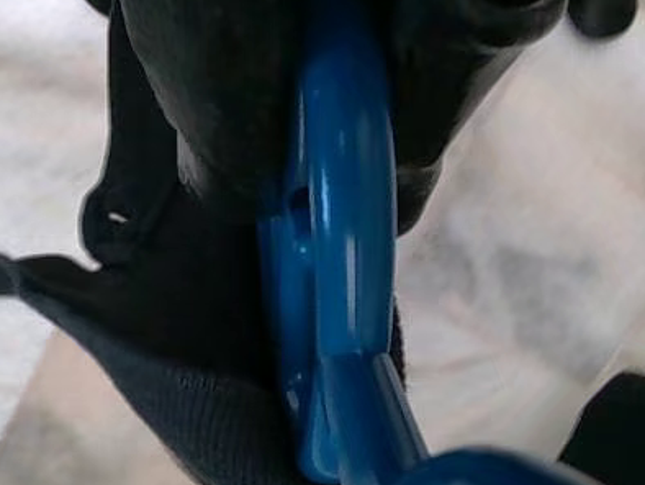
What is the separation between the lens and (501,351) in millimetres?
649

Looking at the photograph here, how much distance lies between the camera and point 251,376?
0.327 ft

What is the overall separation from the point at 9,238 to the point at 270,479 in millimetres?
609

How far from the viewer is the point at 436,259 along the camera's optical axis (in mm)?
655

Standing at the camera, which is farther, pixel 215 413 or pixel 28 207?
pixel 28 207

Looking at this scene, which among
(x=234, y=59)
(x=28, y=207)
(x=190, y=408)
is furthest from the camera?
(x=28, y=207)

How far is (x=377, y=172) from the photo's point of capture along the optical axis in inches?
2.48

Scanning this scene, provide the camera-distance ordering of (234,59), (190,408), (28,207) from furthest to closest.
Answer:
(28,207) → (190,408) → (234,59)

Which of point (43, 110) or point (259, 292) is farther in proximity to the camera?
point (43, 110)

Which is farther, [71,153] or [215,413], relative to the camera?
[71,153]

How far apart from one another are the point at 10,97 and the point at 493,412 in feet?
1.837

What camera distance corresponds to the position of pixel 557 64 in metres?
0.679

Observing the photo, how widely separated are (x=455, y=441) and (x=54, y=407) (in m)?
0.387

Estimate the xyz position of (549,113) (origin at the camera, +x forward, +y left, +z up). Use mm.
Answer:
(673, -224, 127)

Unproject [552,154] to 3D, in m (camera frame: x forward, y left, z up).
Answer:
(0.670, -0.226, 0.086)

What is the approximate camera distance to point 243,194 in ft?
0.271

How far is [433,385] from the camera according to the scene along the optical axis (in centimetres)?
64.1

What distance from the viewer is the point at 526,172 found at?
66.7cm

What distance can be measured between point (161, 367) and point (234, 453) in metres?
0.017

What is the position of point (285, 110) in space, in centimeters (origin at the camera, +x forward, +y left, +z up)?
(7.0, 0.4, 1.4)

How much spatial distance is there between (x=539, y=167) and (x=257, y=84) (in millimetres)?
642

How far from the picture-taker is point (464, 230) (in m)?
0.659

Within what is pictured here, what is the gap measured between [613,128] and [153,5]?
0.689m
